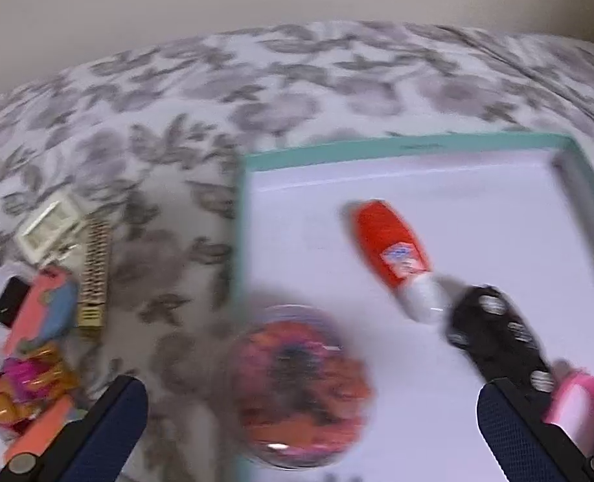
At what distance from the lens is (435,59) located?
0.329 metres

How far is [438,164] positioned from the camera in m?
0.253

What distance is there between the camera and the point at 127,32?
1.320ft

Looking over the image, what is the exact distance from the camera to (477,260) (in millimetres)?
218

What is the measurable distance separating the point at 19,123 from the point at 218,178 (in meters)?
0.317

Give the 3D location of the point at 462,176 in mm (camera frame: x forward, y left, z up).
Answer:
(251, -111, 44)

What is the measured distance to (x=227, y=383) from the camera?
152 mm

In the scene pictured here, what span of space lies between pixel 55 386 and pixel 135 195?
0.153m

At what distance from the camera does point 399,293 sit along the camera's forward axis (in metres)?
0.214

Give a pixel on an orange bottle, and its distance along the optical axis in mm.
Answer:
(393, 253), 206 mm

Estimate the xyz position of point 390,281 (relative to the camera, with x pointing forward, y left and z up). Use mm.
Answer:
(209, -50, -21)

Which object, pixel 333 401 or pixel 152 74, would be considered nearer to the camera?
pixel 333 401

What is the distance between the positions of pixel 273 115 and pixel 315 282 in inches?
5.97

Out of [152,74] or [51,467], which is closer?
[51,467]

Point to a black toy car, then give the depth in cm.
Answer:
(497,331), 16.5 cm

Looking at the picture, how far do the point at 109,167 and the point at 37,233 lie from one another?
3.38 inches

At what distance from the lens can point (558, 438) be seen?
0.067m

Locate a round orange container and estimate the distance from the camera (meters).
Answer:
[302, 386], 0.155 meters

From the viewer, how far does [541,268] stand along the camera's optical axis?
0.210 metres

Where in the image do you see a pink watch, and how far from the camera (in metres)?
[591, 409], 0.160 metres

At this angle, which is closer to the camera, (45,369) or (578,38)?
(45,369)
